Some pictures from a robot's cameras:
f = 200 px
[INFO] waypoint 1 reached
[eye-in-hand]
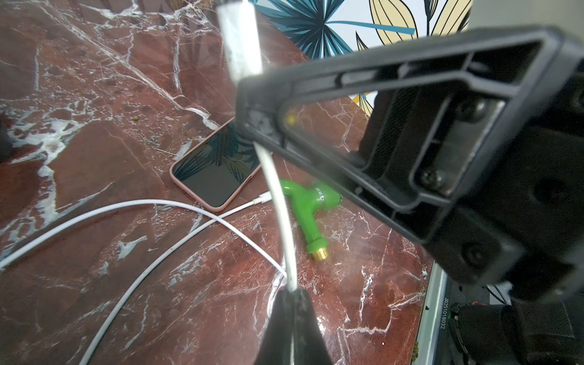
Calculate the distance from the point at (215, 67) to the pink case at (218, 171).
19.4 centimeters
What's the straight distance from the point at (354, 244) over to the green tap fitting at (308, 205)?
9.1 centimeters
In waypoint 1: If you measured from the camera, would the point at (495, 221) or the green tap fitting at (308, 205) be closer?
the point at (495, 221)
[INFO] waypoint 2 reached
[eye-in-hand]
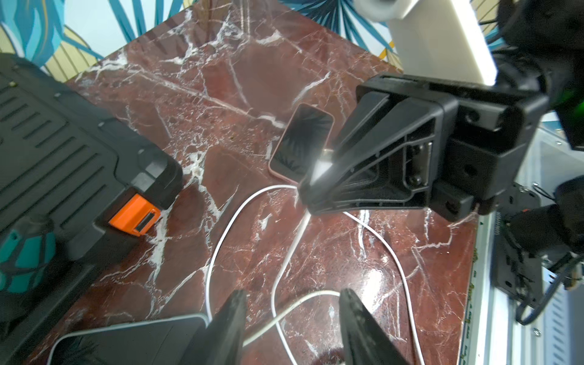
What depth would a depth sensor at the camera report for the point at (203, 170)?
31.4 centimeters
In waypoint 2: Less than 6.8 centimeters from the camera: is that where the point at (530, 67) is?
no
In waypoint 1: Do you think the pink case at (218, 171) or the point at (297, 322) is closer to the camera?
the point at (297, 322)
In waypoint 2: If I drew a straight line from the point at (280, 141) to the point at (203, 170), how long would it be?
12.9 centimeters
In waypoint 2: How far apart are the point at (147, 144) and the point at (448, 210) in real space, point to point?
29.3 centimeters
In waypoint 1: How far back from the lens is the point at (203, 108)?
29.5 centimeters
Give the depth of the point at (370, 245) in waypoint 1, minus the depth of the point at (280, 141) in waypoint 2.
-4.7 centimeters
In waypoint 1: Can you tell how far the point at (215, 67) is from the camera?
34.2 centimeters
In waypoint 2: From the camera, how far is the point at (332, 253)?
29.5 centimeters
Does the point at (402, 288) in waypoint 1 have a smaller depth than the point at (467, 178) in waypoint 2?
no
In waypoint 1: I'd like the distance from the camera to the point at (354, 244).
28.8 centimeters
